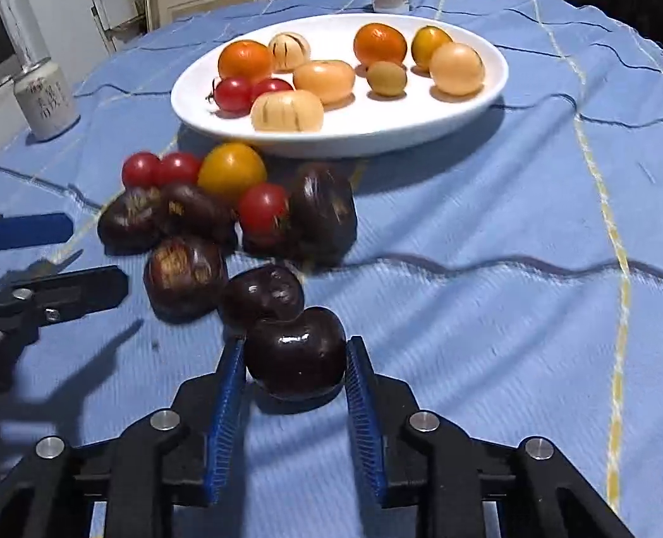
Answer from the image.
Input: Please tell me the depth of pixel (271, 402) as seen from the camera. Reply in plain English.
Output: The distance from the camera to pixel (271, 402) is 13.3 cm.
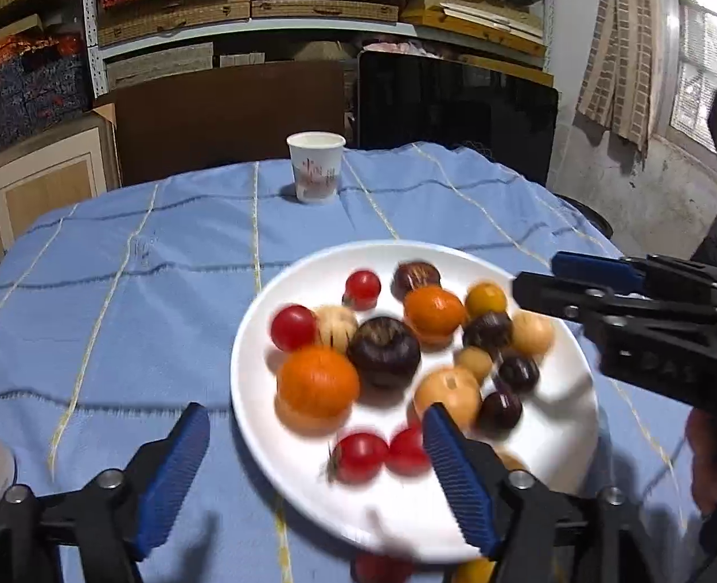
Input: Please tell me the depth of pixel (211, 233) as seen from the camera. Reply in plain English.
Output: The distance from the camera to pixel (211, 233) is 38.2 cm.
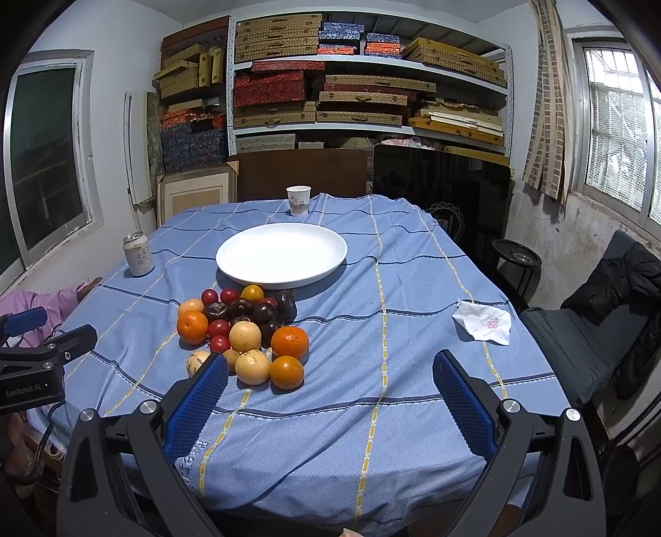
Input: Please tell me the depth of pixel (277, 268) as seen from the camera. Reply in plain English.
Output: The distance from the camera to pixel (277, 268) is 47.9 cm.
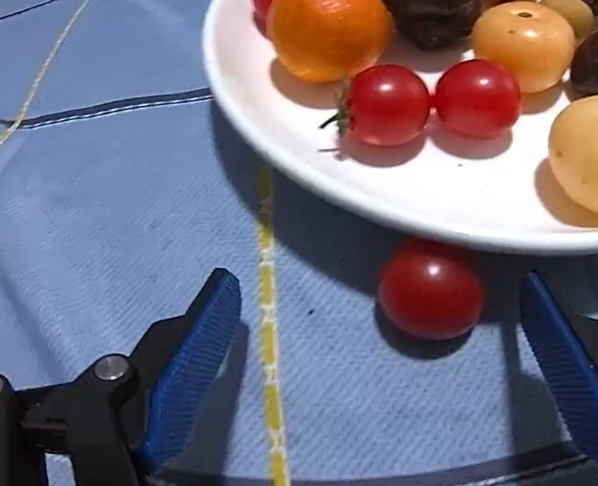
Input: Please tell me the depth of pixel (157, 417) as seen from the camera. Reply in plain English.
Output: The distance from the camera to pixel (157, 417) is 7.7 cm.
